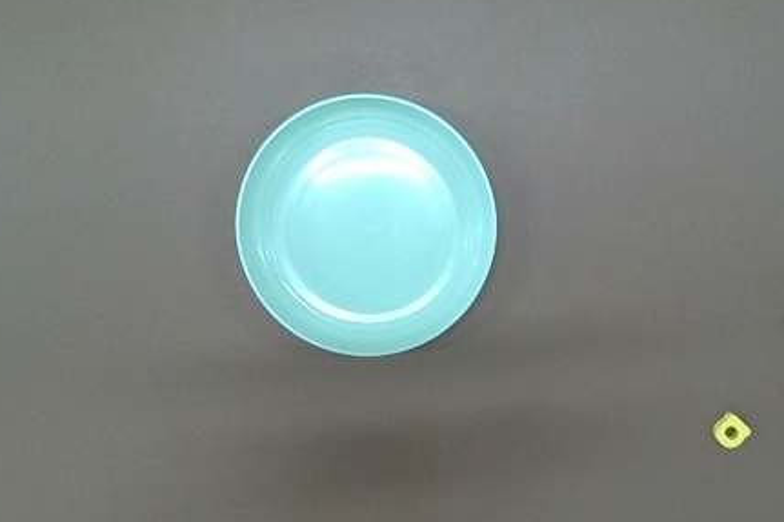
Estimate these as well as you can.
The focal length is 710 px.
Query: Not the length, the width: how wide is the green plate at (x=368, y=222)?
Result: roughly 0.198 m
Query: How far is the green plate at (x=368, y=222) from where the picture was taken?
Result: roughly 0.548 m
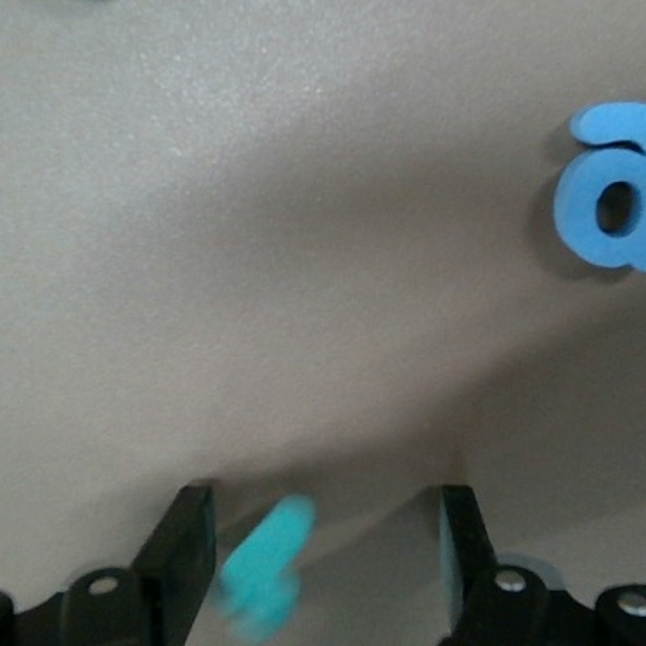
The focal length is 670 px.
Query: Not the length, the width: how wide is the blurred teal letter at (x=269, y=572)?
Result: roughly 0.033 m
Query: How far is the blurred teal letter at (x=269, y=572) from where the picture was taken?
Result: roughly 0.144 m
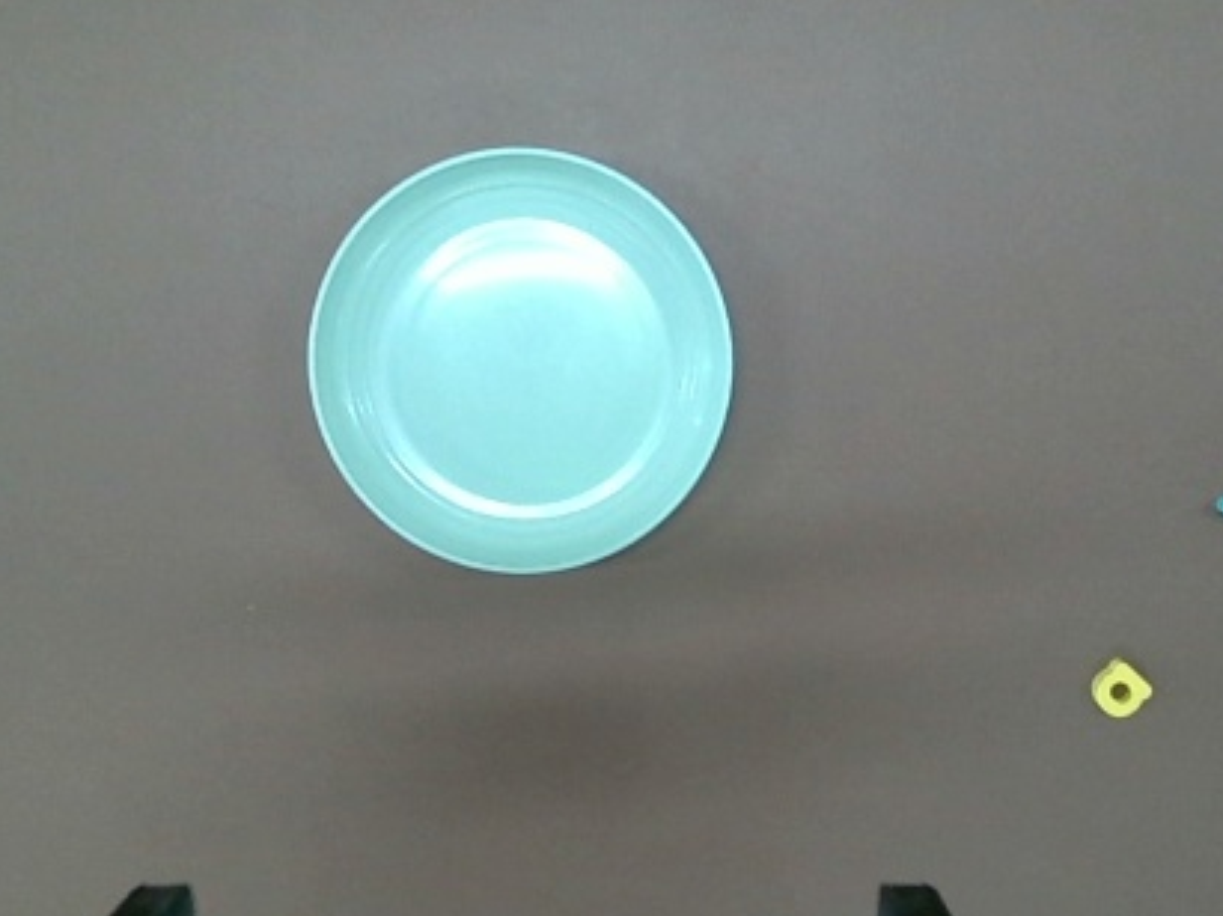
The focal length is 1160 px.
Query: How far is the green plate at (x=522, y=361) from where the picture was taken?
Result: roughly 0.552 m
